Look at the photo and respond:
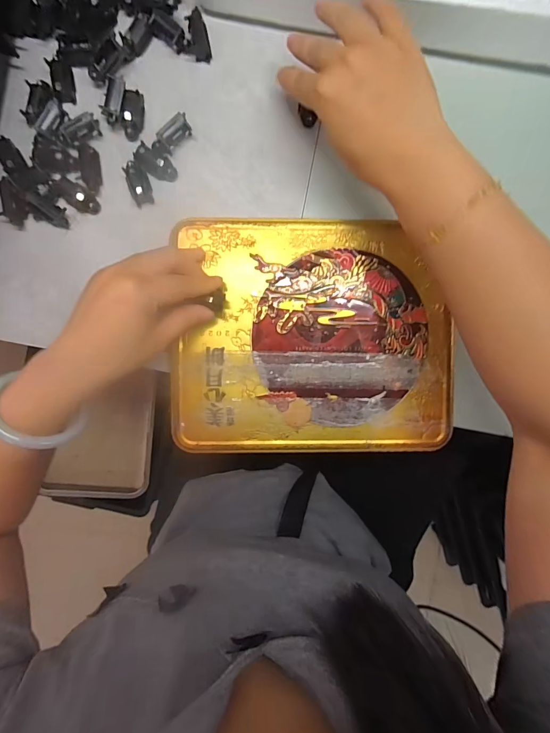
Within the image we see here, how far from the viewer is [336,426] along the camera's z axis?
0.306 metres

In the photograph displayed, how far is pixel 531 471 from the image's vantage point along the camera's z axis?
0.219 meters

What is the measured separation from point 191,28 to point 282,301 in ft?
0.760

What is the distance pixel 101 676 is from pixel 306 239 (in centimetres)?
31.3

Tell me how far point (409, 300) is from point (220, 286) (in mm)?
157

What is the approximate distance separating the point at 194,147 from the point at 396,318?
223mm

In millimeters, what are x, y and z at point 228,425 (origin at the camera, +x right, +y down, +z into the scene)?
(-39, 50, 301)

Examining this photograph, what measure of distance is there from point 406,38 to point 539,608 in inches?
13.36

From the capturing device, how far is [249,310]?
29.8 cm

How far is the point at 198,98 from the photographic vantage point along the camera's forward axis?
303 millimetres

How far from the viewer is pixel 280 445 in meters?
0.304

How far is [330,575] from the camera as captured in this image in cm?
26.6

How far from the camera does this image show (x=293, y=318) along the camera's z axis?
0.298m

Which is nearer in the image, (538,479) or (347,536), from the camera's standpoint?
(538,479)

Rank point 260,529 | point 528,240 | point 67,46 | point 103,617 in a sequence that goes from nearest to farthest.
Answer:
point 528,240 → point 103,617 → point 67,46 → point 260,529

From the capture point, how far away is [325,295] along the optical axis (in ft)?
0.979

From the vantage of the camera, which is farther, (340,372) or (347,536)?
(347,536)

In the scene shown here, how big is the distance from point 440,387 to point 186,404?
0.215m

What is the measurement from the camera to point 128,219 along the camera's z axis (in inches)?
12.09

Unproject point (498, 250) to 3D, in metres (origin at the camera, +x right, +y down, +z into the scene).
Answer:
(0.129, -0.067, 0.207)

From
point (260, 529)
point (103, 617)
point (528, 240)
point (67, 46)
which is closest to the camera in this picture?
point (528, 240)

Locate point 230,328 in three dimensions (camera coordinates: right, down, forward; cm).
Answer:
(-3.7, -3.2, 29.9)

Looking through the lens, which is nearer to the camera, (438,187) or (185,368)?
(438,187)
